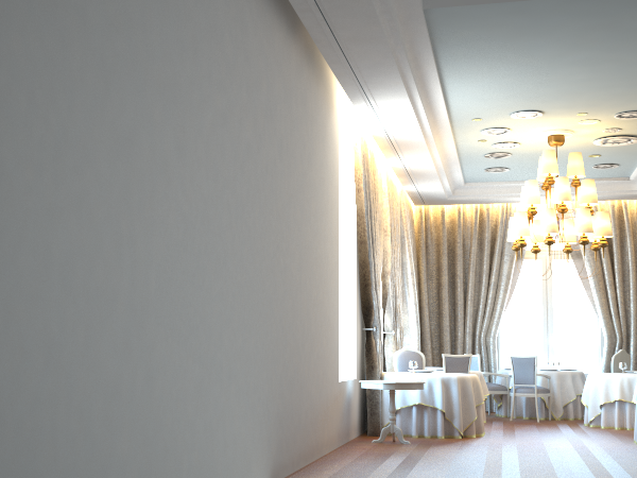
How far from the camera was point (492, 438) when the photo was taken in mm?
12829

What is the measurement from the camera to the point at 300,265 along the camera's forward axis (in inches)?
365

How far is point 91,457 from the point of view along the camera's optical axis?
444 cm

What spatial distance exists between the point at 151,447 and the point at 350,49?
17.1 ft

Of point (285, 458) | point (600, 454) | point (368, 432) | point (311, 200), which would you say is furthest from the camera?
point (368, 432)

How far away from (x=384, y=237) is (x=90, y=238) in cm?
1087

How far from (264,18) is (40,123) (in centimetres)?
431

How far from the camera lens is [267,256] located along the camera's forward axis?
7.93 meters

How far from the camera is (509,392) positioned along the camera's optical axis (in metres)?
17.1

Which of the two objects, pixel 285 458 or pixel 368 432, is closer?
pixel 285 458

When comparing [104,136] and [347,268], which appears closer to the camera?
[104,136]

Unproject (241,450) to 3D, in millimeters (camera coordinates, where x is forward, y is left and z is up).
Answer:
(7041, 579, -1591)

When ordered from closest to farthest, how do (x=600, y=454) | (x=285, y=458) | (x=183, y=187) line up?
(x=183, y=187)
(x=285, y=458)
(x=600, y=454)

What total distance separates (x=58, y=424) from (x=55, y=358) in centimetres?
30

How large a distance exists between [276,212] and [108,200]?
3668 mm

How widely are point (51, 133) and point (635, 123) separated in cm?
1096

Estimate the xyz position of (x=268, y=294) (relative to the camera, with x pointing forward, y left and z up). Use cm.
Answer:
(794, 43, -47)

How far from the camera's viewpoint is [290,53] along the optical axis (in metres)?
8.98

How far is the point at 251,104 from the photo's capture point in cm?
751

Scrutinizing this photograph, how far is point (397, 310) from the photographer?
1560 centimetres

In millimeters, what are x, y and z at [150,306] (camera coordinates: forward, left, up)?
(5238, 946, -379)

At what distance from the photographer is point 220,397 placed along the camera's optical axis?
6531 millimetres

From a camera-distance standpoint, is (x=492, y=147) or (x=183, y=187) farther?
(x=492, y=147)
